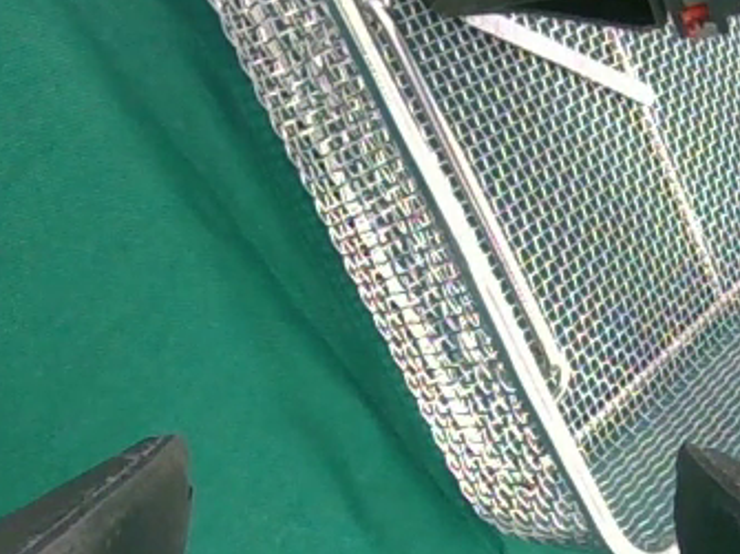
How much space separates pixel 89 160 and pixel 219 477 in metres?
0.095

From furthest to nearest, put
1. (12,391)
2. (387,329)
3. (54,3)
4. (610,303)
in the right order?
(610,303) → (387,329) → (54,3) → (12,391)

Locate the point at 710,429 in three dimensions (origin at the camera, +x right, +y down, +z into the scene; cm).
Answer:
(12.6, 5.6, 34.1)

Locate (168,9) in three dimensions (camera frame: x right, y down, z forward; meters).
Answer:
(-0.058, -0.077, 0.289)

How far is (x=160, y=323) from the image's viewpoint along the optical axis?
0.271 m

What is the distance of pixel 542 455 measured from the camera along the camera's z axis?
261 mm

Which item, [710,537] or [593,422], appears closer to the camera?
[710,537]

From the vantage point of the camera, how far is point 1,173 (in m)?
0.255

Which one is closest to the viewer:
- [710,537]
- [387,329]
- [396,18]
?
[710,537]

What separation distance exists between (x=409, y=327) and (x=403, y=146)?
6.3 cm

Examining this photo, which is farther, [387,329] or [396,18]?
[396,18]

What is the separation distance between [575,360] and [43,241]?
0.638 feet

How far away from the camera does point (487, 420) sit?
0.274m

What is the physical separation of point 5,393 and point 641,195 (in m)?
0.259

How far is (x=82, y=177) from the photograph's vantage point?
0.874 ft

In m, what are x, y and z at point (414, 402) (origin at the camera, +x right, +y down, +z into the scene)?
(0.015, 0.042, 0.312)

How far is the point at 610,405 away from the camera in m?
0.363

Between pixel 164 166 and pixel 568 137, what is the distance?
0.166 metres

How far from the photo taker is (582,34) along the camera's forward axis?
0.387m

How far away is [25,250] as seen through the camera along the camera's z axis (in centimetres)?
25.4

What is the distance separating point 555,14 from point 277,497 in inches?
7.09

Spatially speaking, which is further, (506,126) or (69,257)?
(506,126)

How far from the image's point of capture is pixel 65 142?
265 mm
